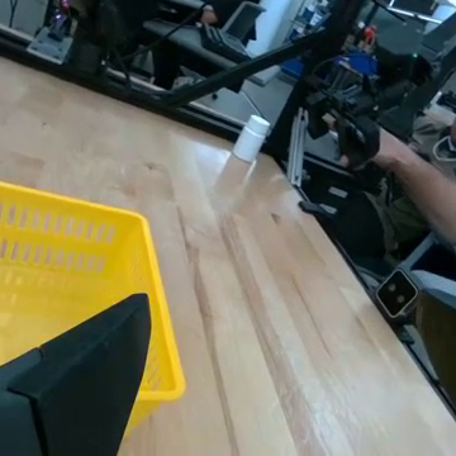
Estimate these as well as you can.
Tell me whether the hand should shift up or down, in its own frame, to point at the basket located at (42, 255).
Shift down.
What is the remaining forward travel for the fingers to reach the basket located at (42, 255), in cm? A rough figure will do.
That'd be 16 cm.
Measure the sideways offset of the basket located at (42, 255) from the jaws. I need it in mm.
149 mm left, roughly.
